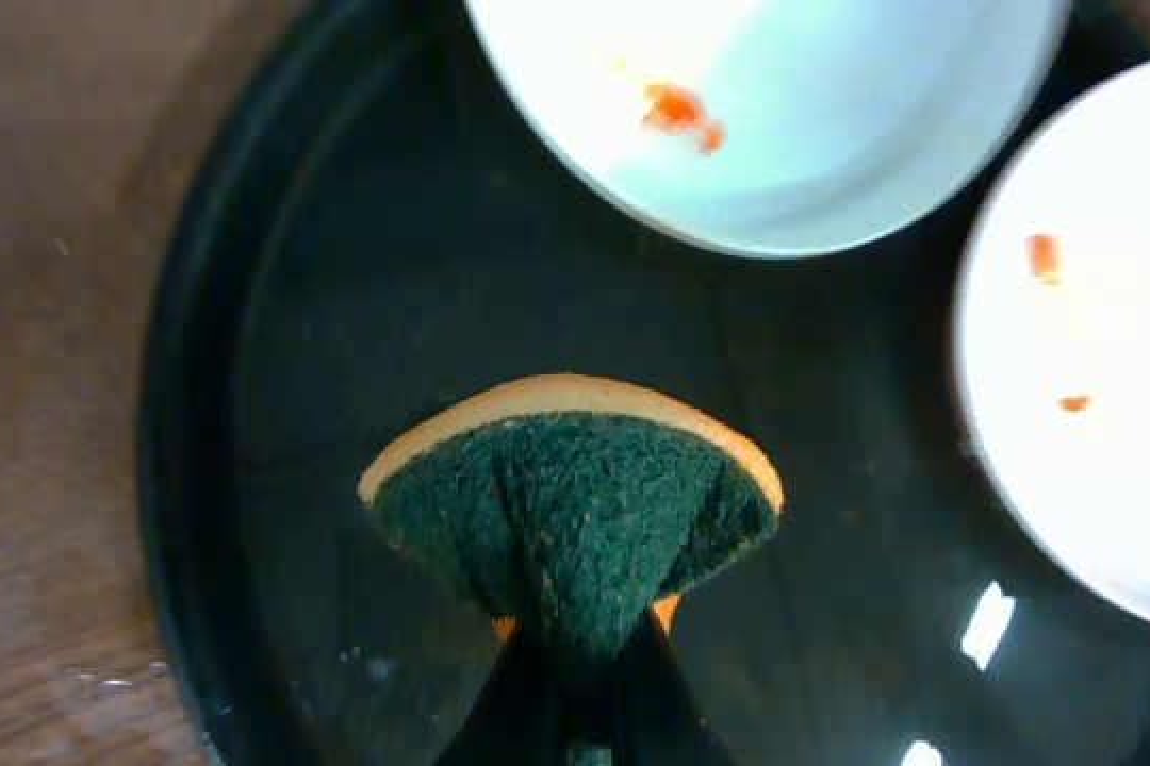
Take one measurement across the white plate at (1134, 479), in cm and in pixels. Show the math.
Actual size ≈ 17.4 cm
Opposite edges: (1113, 79), (1113, 598)
Apparent size = 598 − 79 = 519 px
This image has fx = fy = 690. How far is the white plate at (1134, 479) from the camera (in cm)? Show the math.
Depth = focal length × actual size ÷ apparent size = 690 × 17.4 ÷ 519 = 23.1 cm
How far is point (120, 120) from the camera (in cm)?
19.4
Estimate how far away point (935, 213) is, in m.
0.245
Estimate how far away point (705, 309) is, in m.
0.223
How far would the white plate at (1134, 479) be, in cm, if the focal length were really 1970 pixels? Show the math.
Depth = focal length × actual size ÷ apparent size = 1970 × 17.4 ÷ 519 = 66.0 cm
